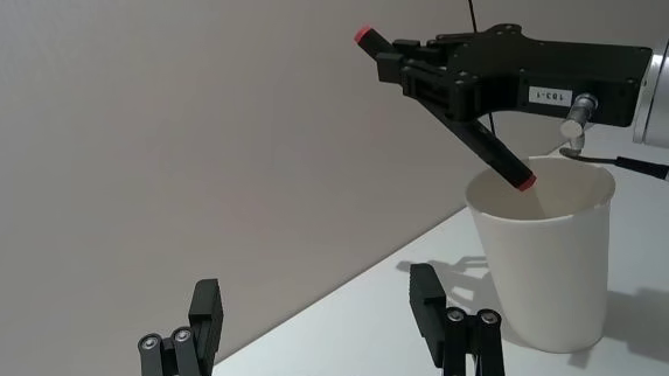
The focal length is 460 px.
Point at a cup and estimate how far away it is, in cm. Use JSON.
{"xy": [543, 234], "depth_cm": 26.0}
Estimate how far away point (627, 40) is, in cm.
60.9
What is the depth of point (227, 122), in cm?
36.2
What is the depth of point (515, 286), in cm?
28.8
